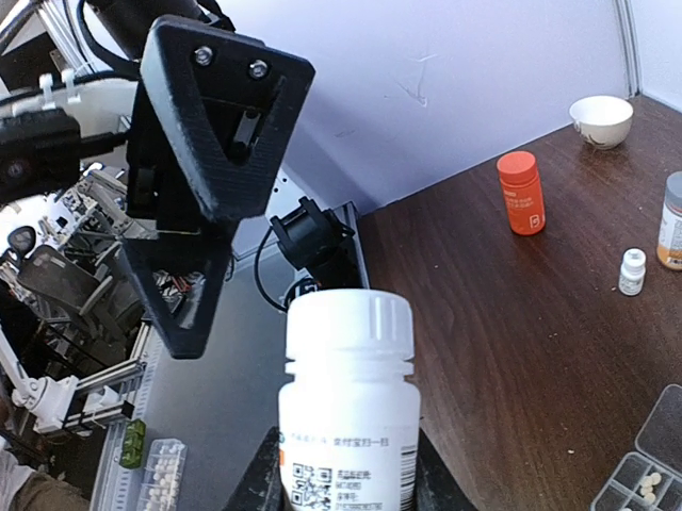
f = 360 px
Should I advise someone starting from the tiny white bottle at <633, 268> to search to the right in the image for the cap at <368, 322>? Answer in JSON.
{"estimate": "no"}
Once the picture is given a quarter turn to the right, is the tiny white bottle at <633, 268> positioned lower or higher than the cap at <368, 322>? Answer in JSON.
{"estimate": "lower"}
A gripper starting at the camera moves straight at a fixed speed. Which of the tiny white bottle at <633, 268> or the cap at <368, 322> takes more time to reach? Answer in JSON.
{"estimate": "the tiny white bottle"}
